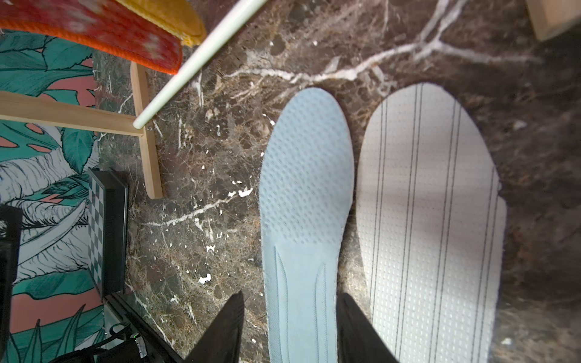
(1) Would sliding the grey-blue insole a little leftward in the image bring it nearer to the white bar?
(A) yes (B) no
Solution: A
(2) If sunlight bounced off a mirror at the grey-blue insole and landed on the white bar, which way in the frame would the reflected light travel, left or right?
(A) right (B) left
Solution: B
(3) If this photo were rotated 180 degrees, which would then sit nearer the bottom edge, the white bar or the grey-blue insole?
(A) the white bar (B) the grey-blue insole
Solution: A
